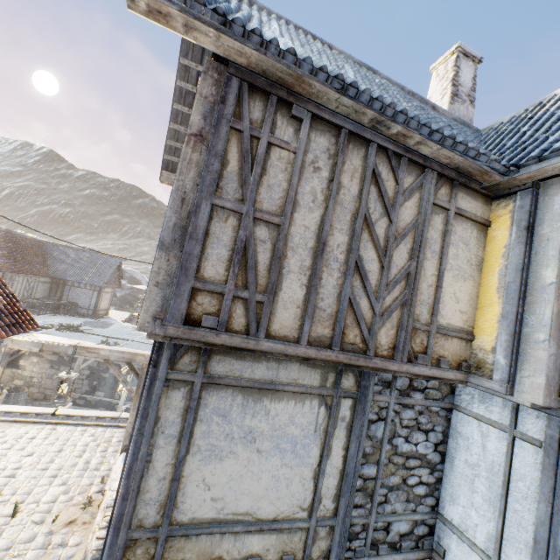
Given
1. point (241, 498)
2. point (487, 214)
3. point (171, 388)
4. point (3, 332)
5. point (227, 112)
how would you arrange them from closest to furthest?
point (227, 112)
point (171, 388)
point (241, 498)
point (487, 214)
point (3, 332)

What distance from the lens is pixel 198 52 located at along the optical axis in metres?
5.59

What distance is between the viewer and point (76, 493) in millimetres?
5656

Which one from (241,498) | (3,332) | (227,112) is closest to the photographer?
(227,112)

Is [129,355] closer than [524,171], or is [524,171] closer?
[524,171]

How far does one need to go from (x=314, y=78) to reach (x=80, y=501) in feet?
26.9

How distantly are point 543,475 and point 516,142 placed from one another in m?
5.18

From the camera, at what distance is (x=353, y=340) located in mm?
3551

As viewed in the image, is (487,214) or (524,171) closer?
(524,171)

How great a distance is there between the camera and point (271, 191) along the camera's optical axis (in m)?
3.22

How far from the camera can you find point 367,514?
168 inches

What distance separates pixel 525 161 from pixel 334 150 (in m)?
2.59

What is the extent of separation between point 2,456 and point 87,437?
5.51 ft

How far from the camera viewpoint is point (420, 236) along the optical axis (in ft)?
12.8

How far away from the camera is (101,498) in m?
5.68

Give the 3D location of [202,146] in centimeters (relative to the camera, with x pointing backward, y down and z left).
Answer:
(-301, -143, 83)

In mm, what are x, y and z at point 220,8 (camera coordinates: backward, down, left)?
(-2545, -2469, 545)

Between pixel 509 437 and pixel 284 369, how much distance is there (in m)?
3.38

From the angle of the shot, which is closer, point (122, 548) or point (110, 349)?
point (122, 548)

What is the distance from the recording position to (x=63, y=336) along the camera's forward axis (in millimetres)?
17375

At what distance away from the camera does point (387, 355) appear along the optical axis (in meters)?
3.72

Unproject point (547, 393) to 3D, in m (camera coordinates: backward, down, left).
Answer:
(-3.44, 1.39, -3.28)

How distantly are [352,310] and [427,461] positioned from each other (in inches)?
129
